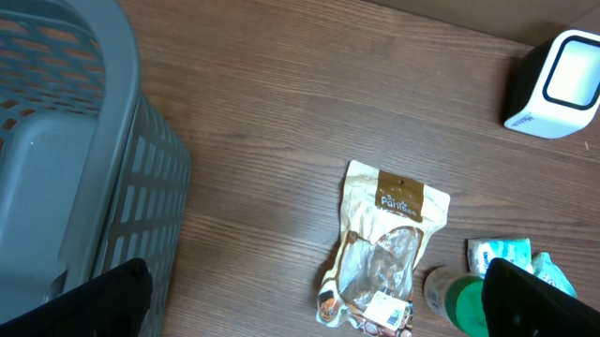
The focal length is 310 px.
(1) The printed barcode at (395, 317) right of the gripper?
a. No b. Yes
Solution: b.
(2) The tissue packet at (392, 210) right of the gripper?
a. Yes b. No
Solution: a.
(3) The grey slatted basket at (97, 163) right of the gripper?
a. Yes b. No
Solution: b.
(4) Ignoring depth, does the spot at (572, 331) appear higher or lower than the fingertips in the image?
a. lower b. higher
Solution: a.
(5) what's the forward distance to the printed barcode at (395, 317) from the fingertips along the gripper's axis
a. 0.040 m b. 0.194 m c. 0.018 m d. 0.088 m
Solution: b.
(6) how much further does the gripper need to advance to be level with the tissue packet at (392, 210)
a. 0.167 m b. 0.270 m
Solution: b.
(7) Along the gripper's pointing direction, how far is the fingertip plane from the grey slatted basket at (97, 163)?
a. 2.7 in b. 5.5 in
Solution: a.
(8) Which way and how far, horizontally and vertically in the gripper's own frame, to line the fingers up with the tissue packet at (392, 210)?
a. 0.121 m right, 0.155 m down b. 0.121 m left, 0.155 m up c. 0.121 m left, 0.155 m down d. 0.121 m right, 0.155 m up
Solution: a.
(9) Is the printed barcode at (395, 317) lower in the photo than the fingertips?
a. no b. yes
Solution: b.
